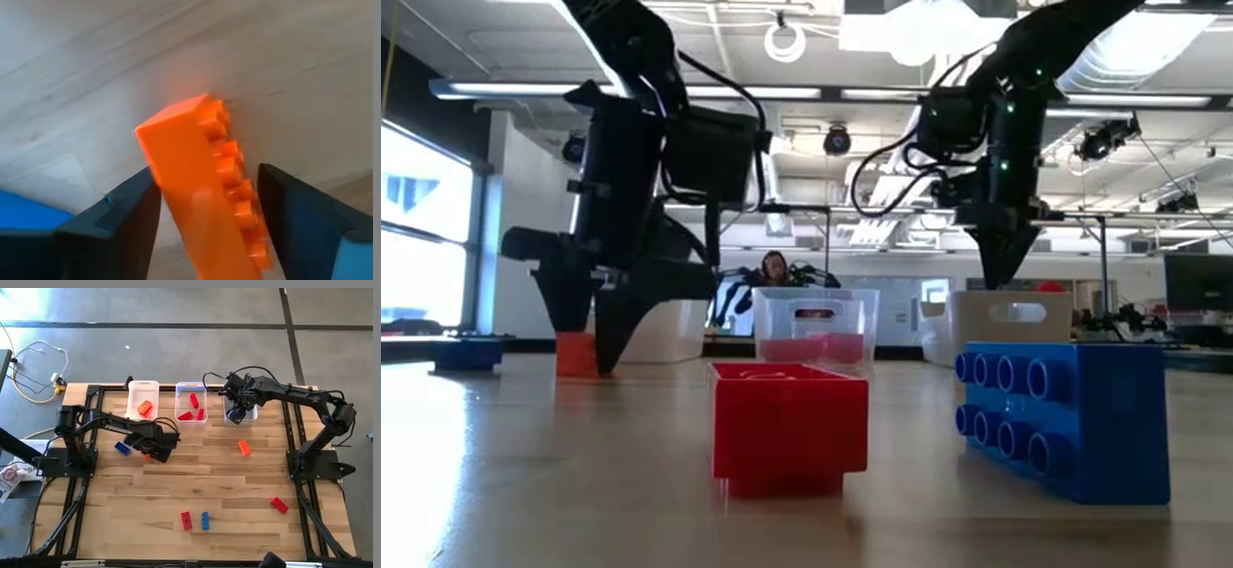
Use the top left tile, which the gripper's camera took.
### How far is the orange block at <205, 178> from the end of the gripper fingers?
Looks like 0.028 metres.

